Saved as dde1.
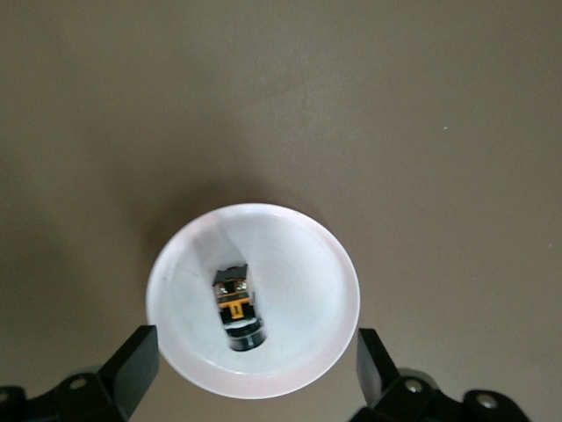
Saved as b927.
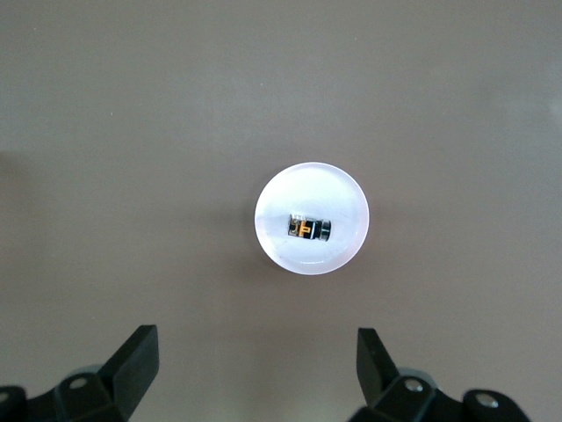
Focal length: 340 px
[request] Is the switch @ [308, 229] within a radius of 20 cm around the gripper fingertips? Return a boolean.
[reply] False
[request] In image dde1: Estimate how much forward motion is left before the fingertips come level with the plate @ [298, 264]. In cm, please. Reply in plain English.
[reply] That'd be 14.0 cm.
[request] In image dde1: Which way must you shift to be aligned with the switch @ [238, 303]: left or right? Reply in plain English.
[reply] Left, I think.
